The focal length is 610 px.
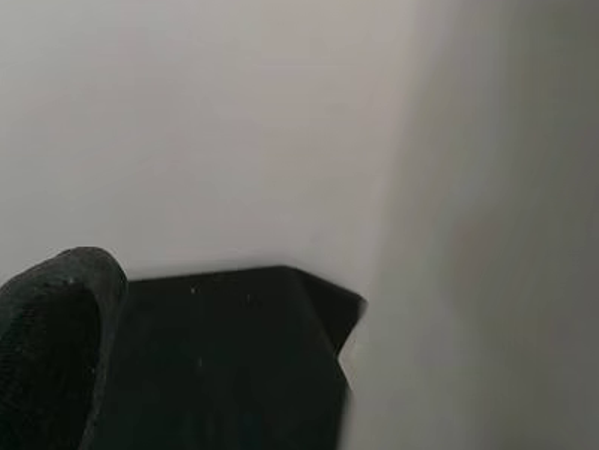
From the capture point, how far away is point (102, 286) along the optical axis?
0.379ft

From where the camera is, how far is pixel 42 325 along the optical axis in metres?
0.078

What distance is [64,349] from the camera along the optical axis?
79mm

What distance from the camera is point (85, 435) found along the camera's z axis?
0.302 feet
